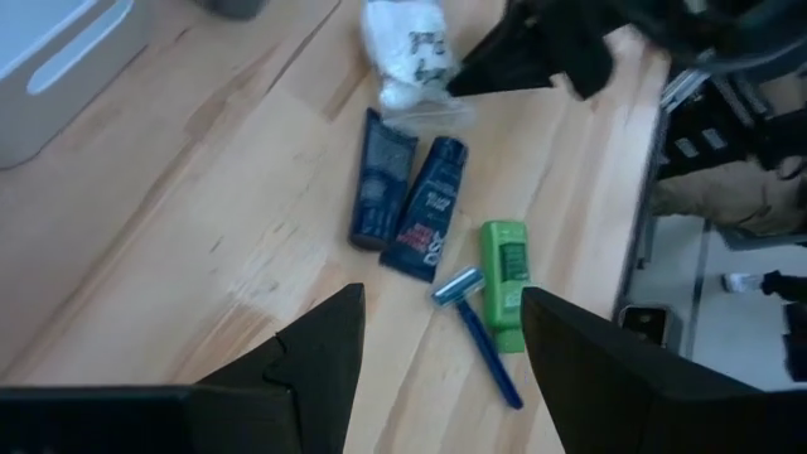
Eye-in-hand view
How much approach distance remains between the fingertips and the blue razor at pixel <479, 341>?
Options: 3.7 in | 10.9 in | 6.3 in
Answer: 6.3 in
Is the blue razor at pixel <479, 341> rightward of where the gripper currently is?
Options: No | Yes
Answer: Yes
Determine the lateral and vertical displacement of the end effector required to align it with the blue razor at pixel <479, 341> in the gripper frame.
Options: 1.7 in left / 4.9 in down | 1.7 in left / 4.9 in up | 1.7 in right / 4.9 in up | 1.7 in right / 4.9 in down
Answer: 1.7 in right / 4.9 in down
